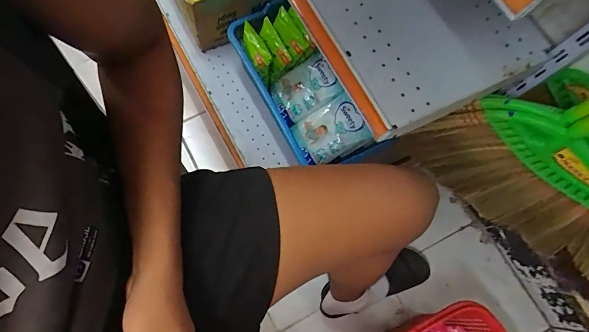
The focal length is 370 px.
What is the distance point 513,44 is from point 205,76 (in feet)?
1.905

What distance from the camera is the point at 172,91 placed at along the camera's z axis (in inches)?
14.27

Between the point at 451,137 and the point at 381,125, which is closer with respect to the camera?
the point at 381,125

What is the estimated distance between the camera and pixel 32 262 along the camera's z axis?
0.745ft

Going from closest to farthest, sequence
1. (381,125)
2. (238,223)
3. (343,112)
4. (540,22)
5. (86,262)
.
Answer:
(86,262) → (238,223) → (381,125) → (540,22) → (343,112)

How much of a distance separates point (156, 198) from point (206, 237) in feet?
0.216

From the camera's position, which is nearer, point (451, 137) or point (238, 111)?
point (451, 137)

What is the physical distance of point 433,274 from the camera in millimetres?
936

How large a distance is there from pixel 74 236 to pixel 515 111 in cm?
56.1

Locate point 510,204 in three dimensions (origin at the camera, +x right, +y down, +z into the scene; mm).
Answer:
(379, 70, 687)

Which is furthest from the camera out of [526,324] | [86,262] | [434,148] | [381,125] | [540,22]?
[526,324]

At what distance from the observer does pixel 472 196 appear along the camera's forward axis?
28.43 inches

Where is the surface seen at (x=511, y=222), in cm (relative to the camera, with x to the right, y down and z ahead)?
(39.9, 10.7, 72.0)

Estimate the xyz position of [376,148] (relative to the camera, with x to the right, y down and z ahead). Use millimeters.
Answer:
(153, -33, 725)

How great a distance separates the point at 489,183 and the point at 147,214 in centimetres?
57.8

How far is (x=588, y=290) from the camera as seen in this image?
27.32 inches

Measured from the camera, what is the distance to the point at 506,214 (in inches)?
28.00

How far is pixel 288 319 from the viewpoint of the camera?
868 mm

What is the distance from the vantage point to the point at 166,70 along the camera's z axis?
36.0 centimetres

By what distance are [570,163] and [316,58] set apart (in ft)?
1.498

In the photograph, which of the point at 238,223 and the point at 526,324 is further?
the point at 526,324

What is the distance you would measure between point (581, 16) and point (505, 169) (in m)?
0.226

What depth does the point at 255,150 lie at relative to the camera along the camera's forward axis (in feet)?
2.614
